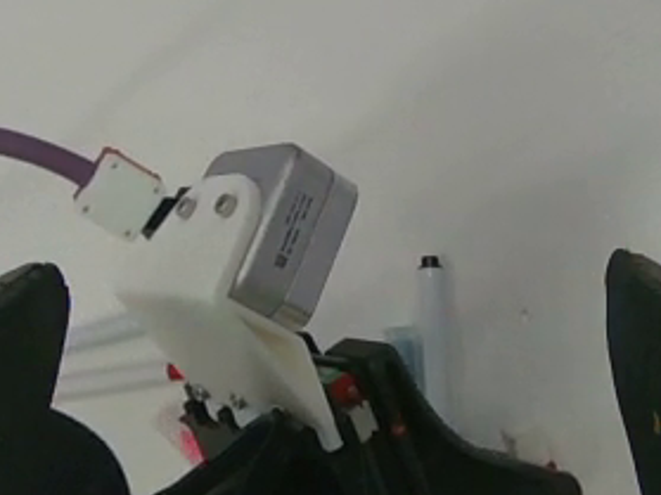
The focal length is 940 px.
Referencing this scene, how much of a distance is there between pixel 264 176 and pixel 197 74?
225 mm

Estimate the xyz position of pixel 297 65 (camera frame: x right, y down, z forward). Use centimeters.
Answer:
(-1.5, -8.1, 41.2)

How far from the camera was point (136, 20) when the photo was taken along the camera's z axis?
1.477ft

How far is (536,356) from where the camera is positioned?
35.6 centimetres

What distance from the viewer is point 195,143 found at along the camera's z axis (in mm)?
428

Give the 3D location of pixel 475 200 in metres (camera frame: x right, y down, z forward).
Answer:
(0.058, -0.019, 0.373)

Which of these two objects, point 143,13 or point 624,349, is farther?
point 143,13

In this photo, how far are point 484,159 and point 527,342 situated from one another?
7.4 centimetres

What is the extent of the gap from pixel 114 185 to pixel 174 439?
19.0 centimetres

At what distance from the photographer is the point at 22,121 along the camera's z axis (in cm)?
47.1

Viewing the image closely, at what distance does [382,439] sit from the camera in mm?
240

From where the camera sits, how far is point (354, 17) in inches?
15.90

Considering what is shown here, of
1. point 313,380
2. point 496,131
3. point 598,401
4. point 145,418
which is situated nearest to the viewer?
point 313,380

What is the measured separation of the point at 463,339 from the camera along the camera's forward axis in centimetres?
36.8

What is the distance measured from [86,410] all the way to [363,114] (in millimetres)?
183

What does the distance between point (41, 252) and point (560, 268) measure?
247mm

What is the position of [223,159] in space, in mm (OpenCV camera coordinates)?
(-27, -23, 238)

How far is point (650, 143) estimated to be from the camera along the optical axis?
34.8cm

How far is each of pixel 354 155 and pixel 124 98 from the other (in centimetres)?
12.5

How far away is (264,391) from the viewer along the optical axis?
0.24 meters

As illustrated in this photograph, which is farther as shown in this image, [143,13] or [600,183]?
[143,13]

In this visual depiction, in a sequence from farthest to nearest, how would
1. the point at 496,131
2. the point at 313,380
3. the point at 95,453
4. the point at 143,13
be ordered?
the point at 143,13, the point at 496,131, the point at 313,380, the point at 95,453
